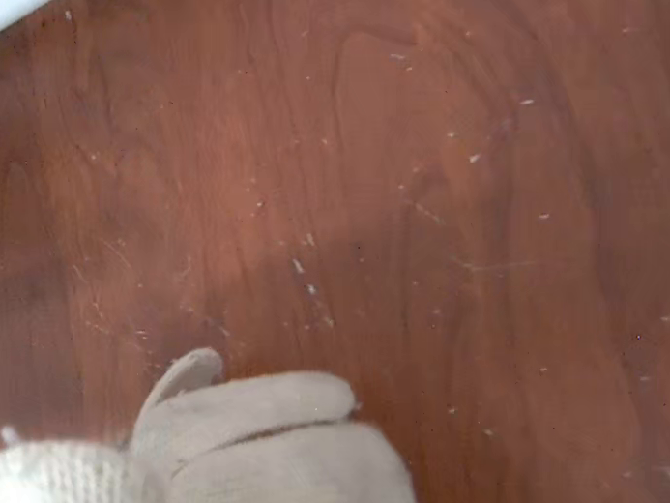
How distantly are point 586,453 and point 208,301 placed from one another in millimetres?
112

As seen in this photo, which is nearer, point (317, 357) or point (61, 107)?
point (317, 357)

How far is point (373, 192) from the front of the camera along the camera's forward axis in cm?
22.1

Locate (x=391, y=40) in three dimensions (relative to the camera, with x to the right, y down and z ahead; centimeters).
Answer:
(1.3, -5.8, 22.3)

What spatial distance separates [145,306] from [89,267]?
0.101 feet

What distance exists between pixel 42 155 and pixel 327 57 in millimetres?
120

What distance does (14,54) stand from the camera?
267 millimetres

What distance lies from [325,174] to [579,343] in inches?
3.16

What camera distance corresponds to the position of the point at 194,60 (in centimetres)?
24.1

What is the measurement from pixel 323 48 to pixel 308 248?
0.059 m

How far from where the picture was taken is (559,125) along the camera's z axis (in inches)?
8.20

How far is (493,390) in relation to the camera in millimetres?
207

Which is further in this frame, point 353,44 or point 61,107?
point 61,107

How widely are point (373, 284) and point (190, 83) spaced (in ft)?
0.307

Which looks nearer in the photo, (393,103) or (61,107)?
(393,103)

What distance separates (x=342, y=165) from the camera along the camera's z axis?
224 mm

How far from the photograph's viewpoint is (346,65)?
226 mm

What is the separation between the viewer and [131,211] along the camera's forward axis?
0.244m

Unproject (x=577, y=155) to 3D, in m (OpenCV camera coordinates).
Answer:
(0.056, -0.022, 0.206)

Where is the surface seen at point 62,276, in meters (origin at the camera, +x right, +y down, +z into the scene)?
(-0.108, 0.008, 0.250)

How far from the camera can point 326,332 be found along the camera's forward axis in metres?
0.220
